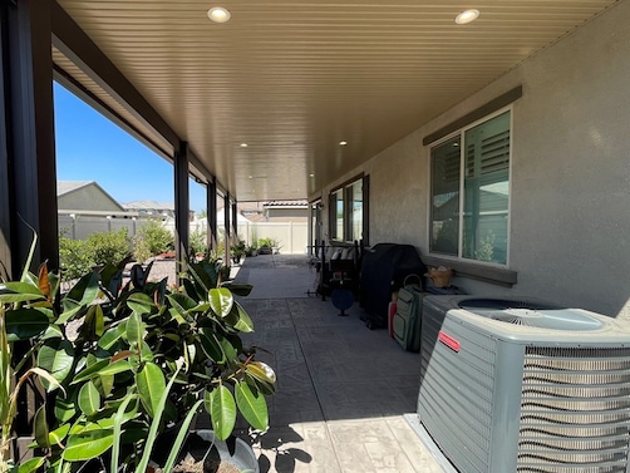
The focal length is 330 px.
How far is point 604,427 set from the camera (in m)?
1.71

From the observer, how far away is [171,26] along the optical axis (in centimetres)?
227

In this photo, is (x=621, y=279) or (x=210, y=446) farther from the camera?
(x=621, y=279)

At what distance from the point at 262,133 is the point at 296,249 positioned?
1478 cm

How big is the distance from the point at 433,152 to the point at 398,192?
1.16m

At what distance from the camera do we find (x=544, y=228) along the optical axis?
2.90 metres

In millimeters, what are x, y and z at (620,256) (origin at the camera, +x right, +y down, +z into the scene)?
(1929, 129, 2302)

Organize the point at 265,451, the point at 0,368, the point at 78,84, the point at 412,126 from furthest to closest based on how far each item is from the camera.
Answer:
1. the point at 412,126
2. the point at 78,84
3. the point at 265,451
4. the point at 0,368

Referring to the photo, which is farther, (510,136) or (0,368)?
(510,136)

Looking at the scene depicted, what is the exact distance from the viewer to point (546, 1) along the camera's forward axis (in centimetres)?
225

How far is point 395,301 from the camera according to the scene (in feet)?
14.8

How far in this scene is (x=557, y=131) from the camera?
2.77 metres

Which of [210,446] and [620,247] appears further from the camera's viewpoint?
[620,247]

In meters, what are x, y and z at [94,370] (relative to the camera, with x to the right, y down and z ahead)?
(-0.81, 0.49, 1.16)

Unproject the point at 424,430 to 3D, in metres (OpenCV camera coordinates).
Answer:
(0.75, 1.36, 2.41)

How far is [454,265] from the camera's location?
414 centimetres

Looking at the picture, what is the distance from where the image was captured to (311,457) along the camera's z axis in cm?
209

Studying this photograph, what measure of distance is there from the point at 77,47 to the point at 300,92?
79.5 inches

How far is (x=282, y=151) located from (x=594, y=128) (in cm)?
465

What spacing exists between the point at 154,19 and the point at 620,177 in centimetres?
320

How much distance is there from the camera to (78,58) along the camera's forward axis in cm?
221

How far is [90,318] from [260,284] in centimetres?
727

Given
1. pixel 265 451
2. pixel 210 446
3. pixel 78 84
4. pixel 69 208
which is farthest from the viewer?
pixel 69 208
